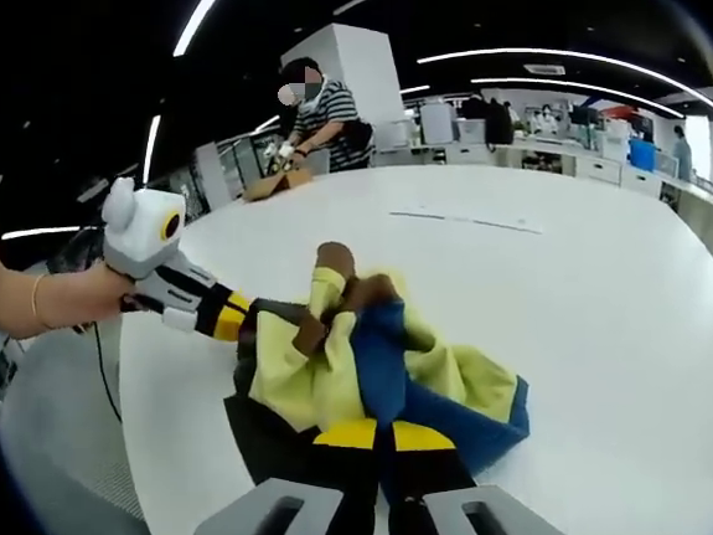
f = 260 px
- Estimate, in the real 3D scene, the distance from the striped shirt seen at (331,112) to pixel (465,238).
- about 136.1 centimeters
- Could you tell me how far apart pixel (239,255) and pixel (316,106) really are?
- about 126.1 centimeters
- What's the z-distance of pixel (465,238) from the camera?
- about 35.4 centimeters
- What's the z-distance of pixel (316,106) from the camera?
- about 136.5 centimeters
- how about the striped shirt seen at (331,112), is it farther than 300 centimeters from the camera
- no
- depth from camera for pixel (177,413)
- about 18.1 centimeters
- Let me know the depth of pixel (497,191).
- about 53.7 centimeters
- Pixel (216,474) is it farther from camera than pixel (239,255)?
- no
